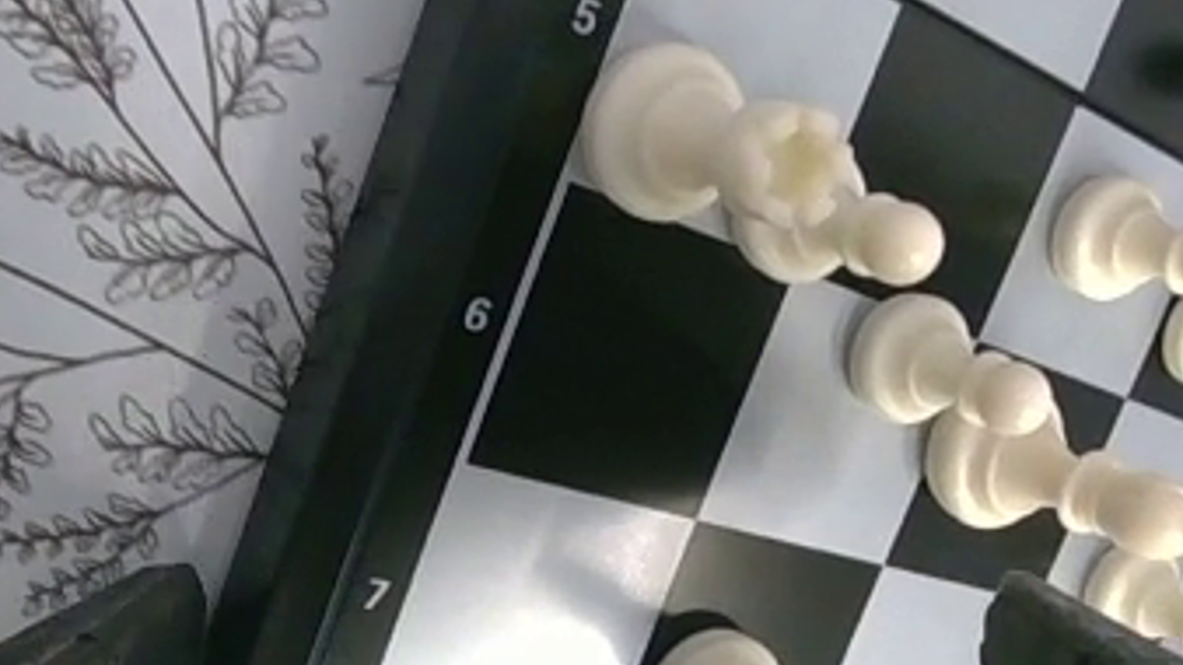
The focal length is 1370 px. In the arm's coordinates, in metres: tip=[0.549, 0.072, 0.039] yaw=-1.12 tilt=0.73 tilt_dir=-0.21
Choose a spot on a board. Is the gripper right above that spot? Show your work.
Board: pixel (575, 446)
Going straight down, the gripper lands at: (544, 572)
Offset right in the picture: about 0.004 m
Offset up in the picture: about 0.015 m
Picture right, in the arm's axes = (cos(yaw), sin(yaw)) = (cos(-1.12), sin(-1.12)) = (0.436, -0.900)
Picture up, in the arm's axes = (-sin(yaw), cos(yaw)) = (0.900, 0.436)
Move = offset right * picture right + offset up * picture up = 0.004 * (0.436, -0.900) + 0.015 * (0.900, 0.436) = (0.015, 0.003) m
New position = tip + move = (0.549, 0.072) + (0.015, 0.003) = (0.564, 0.075) m
Distance to move = sqrt(0.015^2 + 0.003^2) = 0.015 m
Lined up (within 0.02 m)? 0.015 < 0.02, so yes
